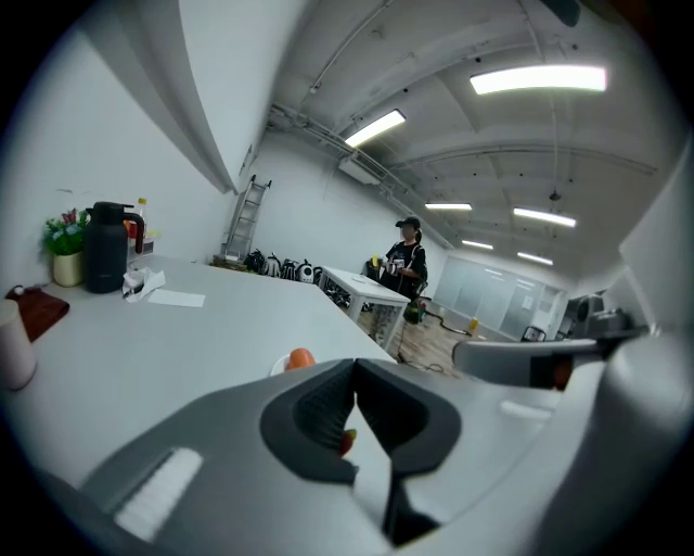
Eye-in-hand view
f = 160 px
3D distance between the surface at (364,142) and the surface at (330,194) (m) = 1.27
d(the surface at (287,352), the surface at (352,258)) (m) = 3.72
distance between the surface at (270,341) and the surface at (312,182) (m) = 3.40
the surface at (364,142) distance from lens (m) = 2.67
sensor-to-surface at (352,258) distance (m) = 4.00
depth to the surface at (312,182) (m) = 2.99
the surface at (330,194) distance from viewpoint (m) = 3.25
